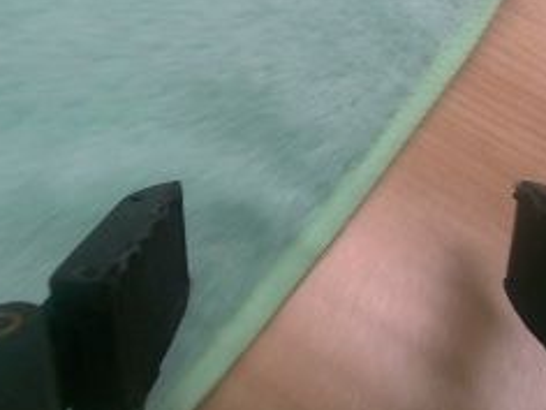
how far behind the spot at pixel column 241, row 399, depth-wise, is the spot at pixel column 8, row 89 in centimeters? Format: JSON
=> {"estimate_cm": 2.8}
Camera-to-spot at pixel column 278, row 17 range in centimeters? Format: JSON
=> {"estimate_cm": 14.0}
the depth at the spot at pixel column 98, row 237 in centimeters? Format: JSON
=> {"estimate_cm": 7.4}
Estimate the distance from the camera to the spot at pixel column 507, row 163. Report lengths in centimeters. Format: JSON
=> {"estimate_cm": 12.2}
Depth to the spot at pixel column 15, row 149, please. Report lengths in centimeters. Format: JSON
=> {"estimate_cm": 12.6}
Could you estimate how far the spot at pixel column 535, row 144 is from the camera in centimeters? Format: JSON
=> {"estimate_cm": 12.4}
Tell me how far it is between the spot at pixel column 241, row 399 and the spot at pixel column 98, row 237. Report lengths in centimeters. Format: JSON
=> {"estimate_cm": 5.0}
